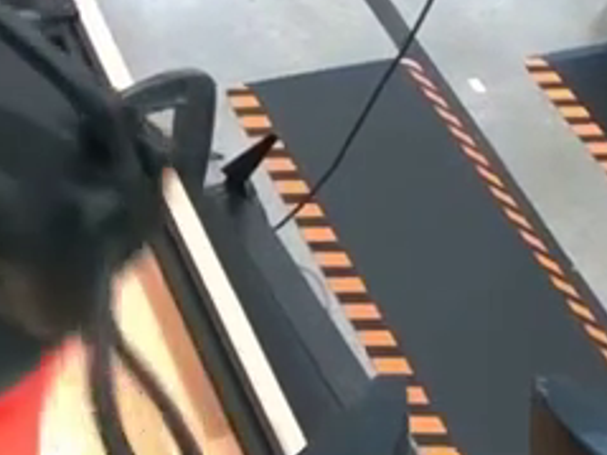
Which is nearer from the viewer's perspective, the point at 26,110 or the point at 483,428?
the point at 26,110

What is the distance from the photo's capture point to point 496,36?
7.310 feet

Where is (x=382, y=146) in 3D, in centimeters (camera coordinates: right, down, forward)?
(18.6, -18.4, 189.5)

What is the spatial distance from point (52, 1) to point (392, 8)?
1.641 meters

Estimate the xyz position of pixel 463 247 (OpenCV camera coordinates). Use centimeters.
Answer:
(35.0, 4.4, 176.4)

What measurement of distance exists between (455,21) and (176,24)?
74.7 cm

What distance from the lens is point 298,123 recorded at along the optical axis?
188.7 cm

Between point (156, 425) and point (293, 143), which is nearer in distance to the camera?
point (156, 425)

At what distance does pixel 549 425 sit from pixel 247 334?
0.485 m

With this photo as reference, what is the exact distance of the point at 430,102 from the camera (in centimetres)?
202.0

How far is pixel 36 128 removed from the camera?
0.206m

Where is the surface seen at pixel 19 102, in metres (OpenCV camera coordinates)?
(-0.067, -0.029, 0.207)

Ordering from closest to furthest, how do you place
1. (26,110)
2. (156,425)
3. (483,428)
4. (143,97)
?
(26,110) → (156,425) → (143,97) → (483,428)

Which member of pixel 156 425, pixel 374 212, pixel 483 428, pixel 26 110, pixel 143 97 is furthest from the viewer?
pixel 374 212

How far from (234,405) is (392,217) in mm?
1270

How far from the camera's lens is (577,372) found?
1629 mm

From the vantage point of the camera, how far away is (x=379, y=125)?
1933 mm

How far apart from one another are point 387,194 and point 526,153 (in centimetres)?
41.1

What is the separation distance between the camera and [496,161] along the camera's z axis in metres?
1.941

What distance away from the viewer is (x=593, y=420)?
0.282 ft

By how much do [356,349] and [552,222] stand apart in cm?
60.7

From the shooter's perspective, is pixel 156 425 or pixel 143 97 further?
pixel 143 97

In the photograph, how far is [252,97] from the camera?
1912 mm
